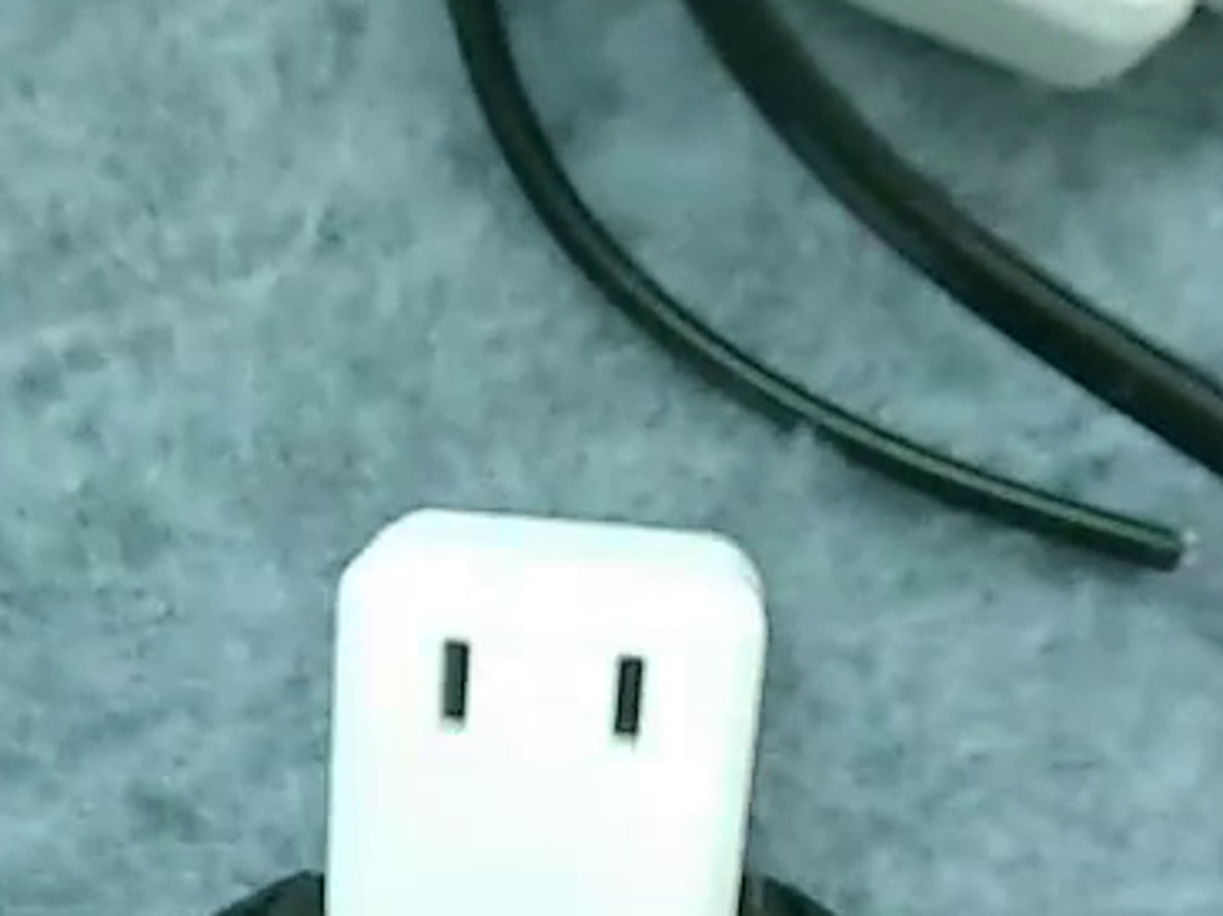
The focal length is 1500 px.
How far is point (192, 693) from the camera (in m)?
0.125
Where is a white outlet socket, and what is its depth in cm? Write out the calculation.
Pixel: (546, 874)
Endpoints: (329, 858), (739, 890)
Size in pixels = √((739 − 329)² + (890 − 858)²) = 411 px
True size ≈ 3.0 cm
Distance from the camera = focal length × true size / size in pixels = 1500 × 3.0 / 411 = 10.9 cm
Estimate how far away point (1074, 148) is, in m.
0.107
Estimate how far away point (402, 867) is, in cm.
10.9
